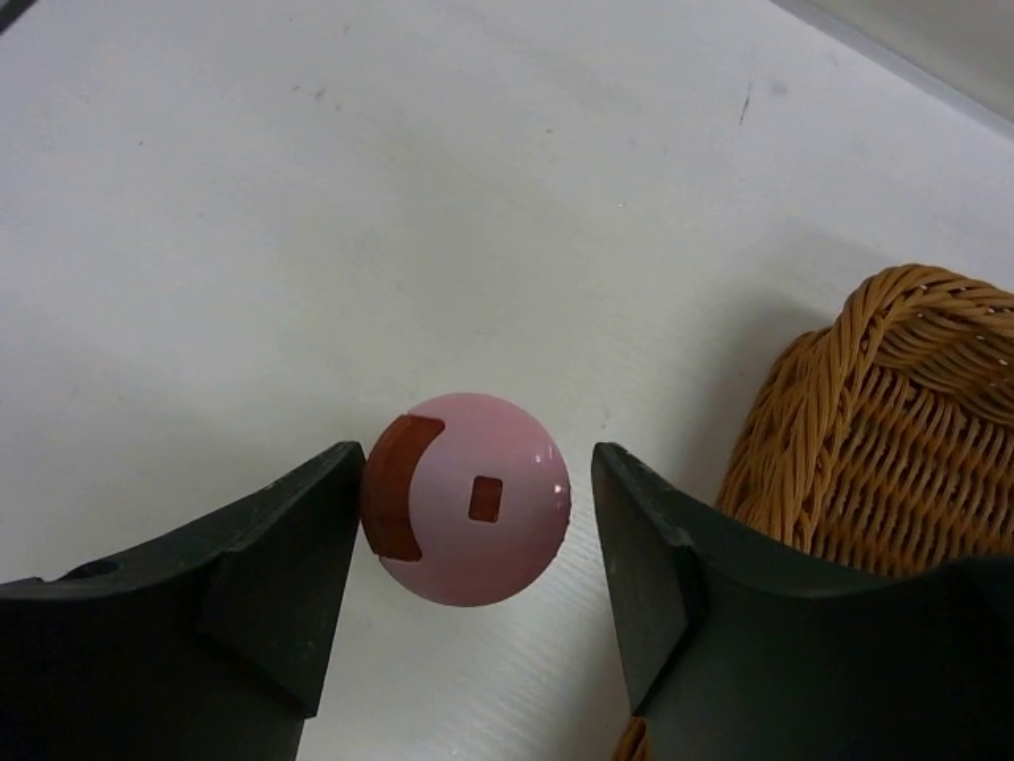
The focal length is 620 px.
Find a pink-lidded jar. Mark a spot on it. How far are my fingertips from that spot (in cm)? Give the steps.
Where the fingertips would meet: at (475, 458), depth ≈ 14.9 cm
Pink-lidded jar: at (507, 541), depth ≈ 13.4 cm
Ahead = object depth − fingertip depth = 13.4 − 14.9 = -1.5 cm
Right of the fingertips ≈ 0.7 cm
Down from the fingertips ≈ 1.6 cm
Distance = √(ahead² + right² + down²) = √((-1.5)² + 0.7² + 1.6²) = 2.3 cm
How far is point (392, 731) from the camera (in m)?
0.22
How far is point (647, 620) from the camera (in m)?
0.09
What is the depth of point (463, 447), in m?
0.14
